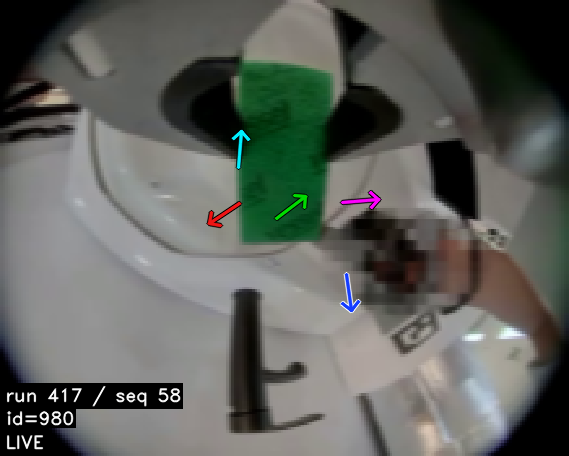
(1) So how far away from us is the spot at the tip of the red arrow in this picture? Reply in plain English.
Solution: About 162 millimetres from the camera.
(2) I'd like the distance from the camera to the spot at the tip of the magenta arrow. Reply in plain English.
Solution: Roughly 259 millimetres from the viewpoint.
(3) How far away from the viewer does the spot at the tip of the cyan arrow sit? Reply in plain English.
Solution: Roughly 76 millimetres.
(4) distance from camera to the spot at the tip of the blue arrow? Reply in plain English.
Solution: Around 306 millimetres.
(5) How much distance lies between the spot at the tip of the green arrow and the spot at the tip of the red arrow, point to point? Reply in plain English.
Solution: Straight line: 133 millimetres.
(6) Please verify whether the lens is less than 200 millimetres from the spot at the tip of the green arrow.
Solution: Yes.
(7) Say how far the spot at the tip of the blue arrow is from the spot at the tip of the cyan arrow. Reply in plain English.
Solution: That's roughly 427 millimetres.
